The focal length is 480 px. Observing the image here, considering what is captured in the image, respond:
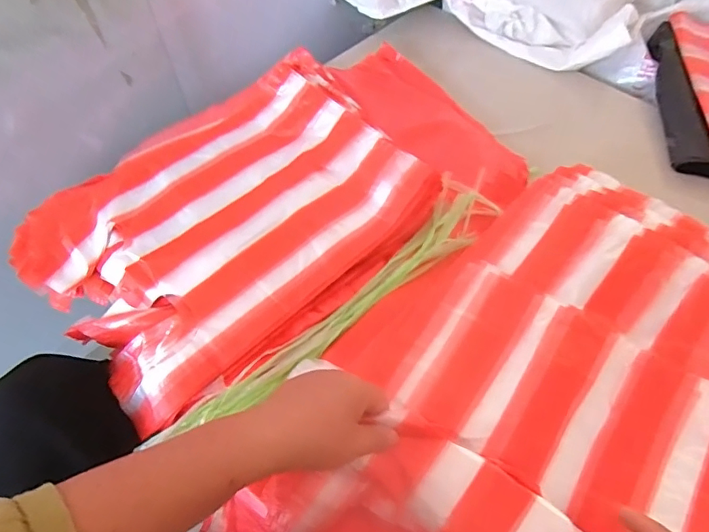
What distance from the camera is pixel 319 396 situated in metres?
0.367

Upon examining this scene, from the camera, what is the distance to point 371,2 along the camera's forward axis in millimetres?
819

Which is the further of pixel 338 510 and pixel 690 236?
pixel 690 236

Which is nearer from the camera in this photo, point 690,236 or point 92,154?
point 690,236

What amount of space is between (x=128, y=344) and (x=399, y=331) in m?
0.296

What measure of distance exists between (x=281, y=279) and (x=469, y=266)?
0.205 m

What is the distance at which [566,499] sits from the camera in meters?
0.415

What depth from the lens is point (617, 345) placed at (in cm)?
47.7

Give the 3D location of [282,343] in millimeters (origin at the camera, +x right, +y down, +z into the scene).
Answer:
(-80, 85, 519)

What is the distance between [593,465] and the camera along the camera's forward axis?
17.08 inches

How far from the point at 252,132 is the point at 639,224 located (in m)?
0.475

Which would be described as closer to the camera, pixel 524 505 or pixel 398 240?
pixel 524 505

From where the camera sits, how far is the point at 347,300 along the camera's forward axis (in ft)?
1.791

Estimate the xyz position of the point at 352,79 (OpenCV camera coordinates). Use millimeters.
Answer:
(-5, -295, 752)

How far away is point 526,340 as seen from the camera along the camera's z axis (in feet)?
1.552

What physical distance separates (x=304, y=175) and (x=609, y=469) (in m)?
0.437

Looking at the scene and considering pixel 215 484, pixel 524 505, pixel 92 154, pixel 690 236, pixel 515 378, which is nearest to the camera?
pixel 215 484

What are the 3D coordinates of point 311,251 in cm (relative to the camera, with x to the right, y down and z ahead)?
(-5.0, -1.7, 54.4)

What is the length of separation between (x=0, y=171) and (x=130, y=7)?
36.5 centimetres

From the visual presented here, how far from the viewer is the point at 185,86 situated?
72.4 centimetres

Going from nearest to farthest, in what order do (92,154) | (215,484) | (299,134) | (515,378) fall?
(215,484)
(515,378)
(299,134)
(92,154)

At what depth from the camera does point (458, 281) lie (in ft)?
1.661

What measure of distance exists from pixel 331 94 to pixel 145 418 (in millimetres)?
466
